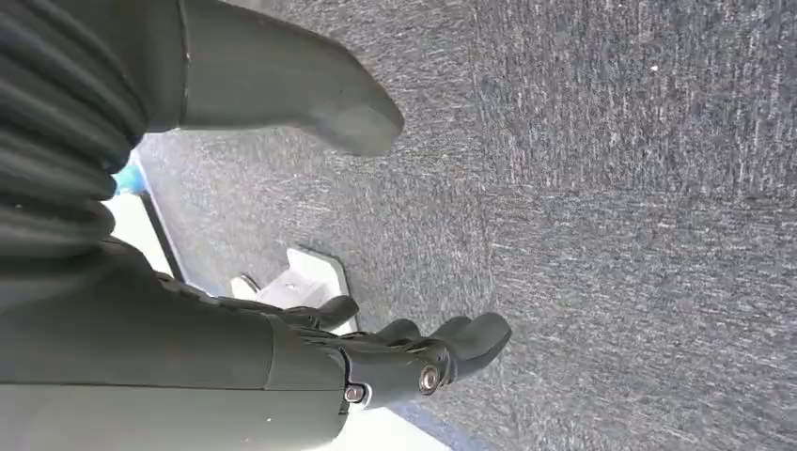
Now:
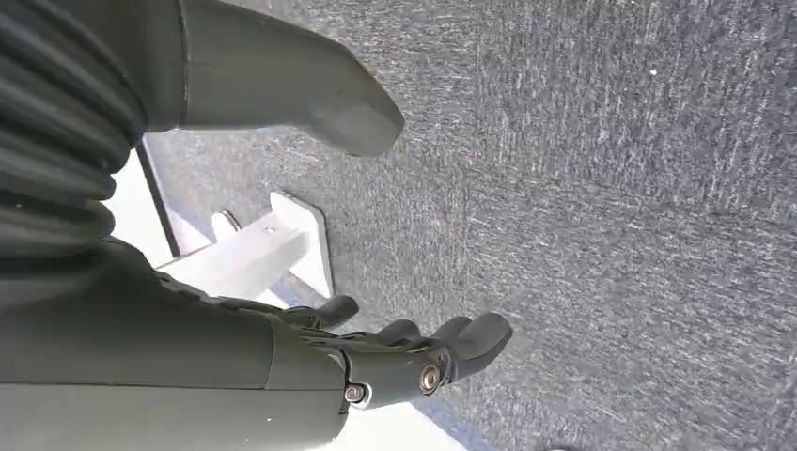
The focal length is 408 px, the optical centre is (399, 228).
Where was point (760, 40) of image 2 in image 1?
[759, 18]
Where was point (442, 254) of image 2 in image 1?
[467, 285]
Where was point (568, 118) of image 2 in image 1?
[575, 128]
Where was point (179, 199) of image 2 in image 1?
[197, 270]
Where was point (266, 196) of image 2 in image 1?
[283, 254]
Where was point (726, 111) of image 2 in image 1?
[738, 93]
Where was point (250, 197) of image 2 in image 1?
[267, 257]
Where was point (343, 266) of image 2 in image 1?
[367, 313]
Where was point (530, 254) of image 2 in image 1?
[559, 271]
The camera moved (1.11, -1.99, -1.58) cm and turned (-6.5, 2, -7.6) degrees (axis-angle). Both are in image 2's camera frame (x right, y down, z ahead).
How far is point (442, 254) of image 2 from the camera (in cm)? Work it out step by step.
Match in image 1: (467, 285)
Lens distortion: small
Without the rotation = (467, 285) rotated by (6.5, -2, 7.6) degrees = (447, 246)
Disparity in y = 246 − 254 = -8 px, too small to triangulate
Depth ≈ 103.2 cm
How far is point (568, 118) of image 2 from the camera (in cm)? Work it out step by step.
Match in image 1: (575, 128)
Lens distortion: small
Without the rotation = (575, 128) rotated by (6.5, -2, 7.6) degrees = (578, 103)
Disparity in y = 103 − 118 = -15 px
Pixels from centre = 103 − 228 = -125 px
Depth = (focal length × move down − pixels from centre × move ahead) / disparity = (408 × (-1.99) − (-125) × (-1.58)) / (-15) = (-811.92 − 197.5) / (-15) = -1009.42 / (-15) = 67.3 cm
